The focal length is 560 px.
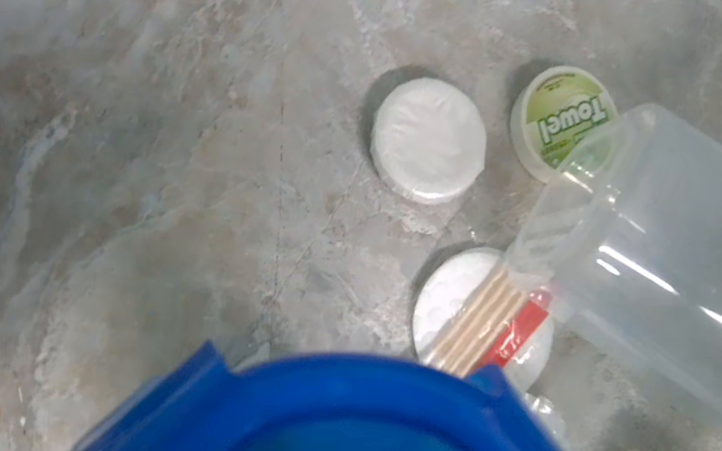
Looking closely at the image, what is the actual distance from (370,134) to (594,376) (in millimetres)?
132

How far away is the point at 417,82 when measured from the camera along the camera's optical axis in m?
0.227

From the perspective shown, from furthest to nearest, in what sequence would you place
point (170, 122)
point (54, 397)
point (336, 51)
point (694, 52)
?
point (694, 52), point (336, 51), point (170, 122), point (54, 397)

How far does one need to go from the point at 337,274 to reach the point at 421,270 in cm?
3.5

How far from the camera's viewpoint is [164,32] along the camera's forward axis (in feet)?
0.712

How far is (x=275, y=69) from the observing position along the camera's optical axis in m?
0.225

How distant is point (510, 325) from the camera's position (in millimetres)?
228

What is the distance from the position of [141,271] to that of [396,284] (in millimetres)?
97

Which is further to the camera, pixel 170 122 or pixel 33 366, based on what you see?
pixel 170 122

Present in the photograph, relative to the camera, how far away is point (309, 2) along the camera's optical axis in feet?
0.764

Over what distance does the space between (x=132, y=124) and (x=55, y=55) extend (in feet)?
0.117

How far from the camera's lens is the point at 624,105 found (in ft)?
0.855

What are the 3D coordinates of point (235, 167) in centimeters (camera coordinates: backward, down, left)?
(-21.5, -2.0, 4.8)

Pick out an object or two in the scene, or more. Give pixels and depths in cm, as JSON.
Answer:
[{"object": "round white packet", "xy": [430, 140], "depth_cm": 22.4}]

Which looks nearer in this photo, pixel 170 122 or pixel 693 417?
pixel 170 122

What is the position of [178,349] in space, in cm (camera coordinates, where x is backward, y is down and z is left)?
(-19.9, 4.3, 6.7)

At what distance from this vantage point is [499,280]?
0.230 meters

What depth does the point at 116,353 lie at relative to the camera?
0.637 ft
